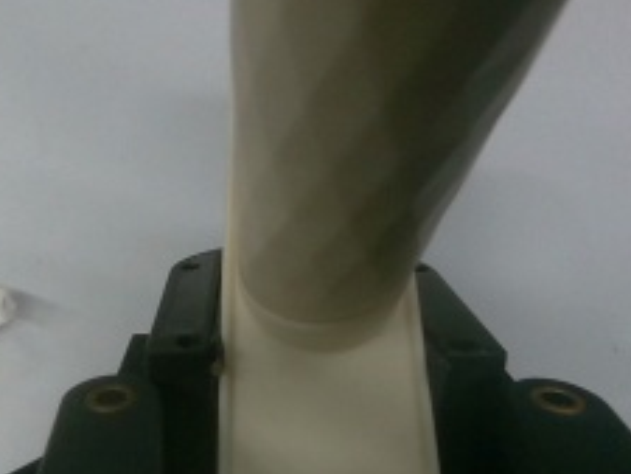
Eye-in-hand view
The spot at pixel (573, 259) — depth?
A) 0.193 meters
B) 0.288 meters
A) 0.193 meters
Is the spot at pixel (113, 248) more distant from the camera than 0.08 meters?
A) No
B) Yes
B) Yes
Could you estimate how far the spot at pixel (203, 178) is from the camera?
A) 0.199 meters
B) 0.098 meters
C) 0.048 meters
A) 0.199 meters
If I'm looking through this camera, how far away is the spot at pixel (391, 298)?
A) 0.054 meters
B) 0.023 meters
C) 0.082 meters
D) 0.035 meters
C) 0.082 meters
